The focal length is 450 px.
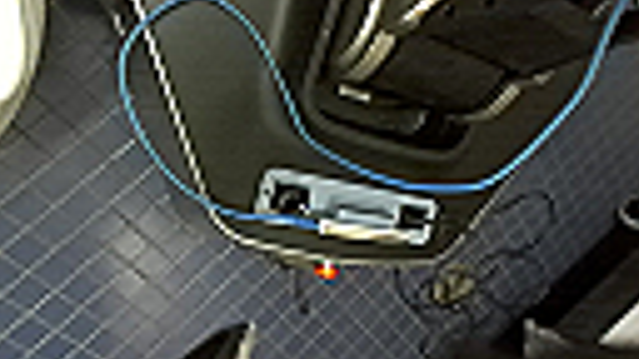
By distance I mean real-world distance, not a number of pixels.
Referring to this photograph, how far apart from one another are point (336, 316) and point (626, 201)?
0.942 m

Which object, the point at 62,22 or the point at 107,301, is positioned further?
the point at 107,301

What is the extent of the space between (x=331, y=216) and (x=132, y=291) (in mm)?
481

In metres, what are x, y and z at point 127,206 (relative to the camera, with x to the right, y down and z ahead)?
(-0.312, 0.044, 0.722)

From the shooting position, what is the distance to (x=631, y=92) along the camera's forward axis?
1.182 metres

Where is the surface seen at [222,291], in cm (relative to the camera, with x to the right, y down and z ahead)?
(-18.4, 21.2, 84.5)

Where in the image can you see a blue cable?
(127,72)

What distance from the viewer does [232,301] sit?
33.94 inches

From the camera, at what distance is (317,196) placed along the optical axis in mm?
461

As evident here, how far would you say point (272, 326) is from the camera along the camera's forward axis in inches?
36.26

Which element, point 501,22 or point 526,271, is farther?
point 526,271

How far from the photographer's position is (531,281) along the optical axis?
1.255 m

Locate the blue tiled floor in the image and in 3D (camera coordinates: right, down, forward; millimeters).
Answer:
[62, 276], at (-411, 156, 710)

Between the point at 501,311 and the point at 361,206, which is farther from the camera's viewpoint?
the point at 501,311

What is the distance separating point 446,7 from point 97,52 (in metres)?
0.521

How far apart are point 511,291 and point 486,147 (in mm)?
821

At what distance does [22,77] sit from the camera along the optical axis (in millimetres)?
244

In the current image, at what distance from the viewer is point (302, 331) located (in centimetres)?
95.8

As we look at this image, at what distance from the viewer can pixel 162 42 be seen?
1.224ft
